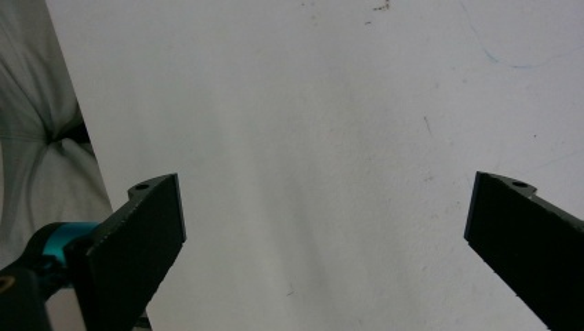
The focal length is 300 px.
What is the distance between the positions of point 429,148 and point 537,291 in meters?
0.16

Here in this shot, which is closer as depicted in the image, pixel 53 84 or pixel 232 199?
pixel 232 199

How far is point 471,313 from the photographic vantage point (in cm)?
21.4

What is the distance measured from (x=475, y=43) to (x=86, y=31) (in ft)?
0.98

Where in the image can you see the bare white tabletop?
[310, 104]

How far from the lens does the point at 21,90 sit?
0.35 m

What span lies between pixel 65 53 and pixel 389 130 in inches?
9.82

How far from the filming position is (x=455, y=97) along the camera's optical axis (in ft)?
0.74

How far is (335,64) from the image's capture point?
0.738 feet

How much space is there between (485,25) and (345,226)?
19.0 centimetres

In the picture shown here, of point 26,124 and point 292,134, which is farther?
point 26,124

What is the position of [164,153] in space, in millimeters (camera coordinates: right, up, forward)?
(-93, 8, 218)

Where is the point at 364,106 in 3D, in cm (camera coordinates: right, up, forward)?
(5.4, 4.3, 22.3)

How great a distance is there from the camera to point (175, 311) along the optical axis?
210mm

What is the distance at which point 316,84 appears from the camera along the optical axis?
0.22m

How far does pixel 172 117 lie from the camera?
0.22m

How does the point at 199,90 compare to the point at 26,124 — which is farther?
the point at 26,124

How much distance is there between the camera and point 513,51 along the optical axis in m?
0.23
